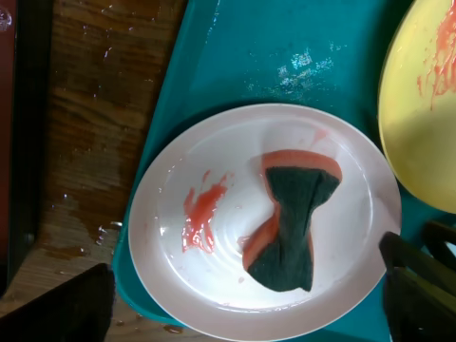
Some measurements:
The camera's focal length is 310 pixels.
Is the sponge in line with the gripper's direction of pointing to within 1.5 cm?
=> No.
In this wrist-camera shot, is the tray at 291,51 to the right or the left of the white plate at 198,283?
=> Right.
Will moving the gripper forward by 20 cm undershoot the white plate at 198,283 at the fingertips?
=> No.
